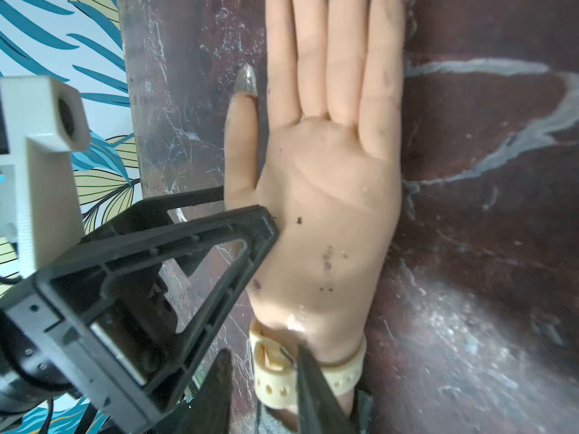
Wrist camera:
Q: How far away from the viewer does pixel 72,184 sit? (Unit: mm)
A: 134
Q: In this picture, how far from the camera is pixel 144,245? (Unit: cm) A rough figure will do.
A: 9
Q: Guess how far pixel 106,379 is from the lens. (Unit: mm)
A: 84
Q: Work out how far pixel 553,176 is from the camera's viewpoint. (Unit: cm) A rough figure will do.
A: 8
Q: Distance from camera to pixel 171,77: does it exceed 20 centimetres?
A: Yes.
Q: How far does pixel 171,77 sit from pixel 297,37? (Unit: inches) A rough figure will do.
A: 9
